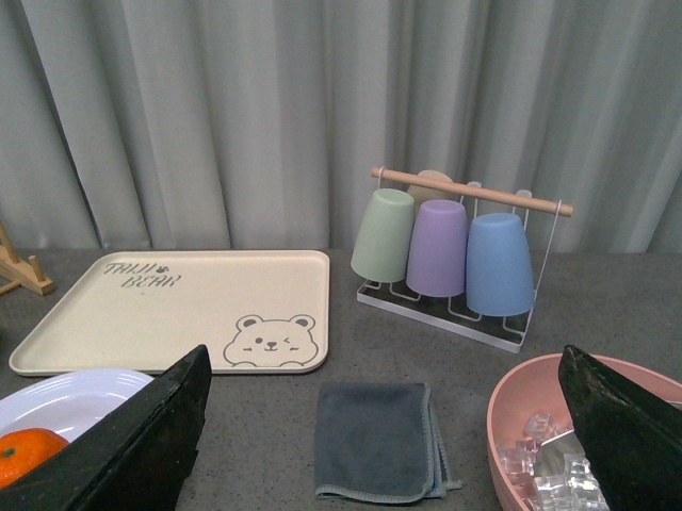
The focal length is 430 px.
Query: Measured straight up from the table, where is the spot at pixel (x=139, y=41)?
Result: Its height is 33.1 centimetres.
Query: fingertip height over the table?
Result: The drop is 29.6 centimetres.
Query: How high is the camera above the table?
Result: It's 36.7 centimetres up.
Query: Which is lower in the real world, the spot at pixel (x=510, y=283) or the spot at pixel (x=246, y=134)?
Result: The spot at pixel (x=510, y=283) is lower.
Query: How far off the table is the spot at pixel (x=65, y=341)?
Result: Its height is 0.0 centimetres.
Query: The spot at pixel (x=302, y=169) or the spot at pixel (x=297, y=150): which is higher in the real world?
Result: It's the spot at pixel (x=297, y=150).
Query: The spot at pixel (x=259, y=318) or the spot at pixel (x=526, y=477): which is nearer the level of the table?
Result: The spot at pixel (x=259, y=318) is lower.
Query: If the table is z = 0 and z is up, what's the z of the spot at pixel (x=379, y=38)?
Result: Its height is 33.1 centimetres.
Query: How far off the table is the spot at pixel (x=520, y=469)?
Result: It's 3.9 centimetres up.
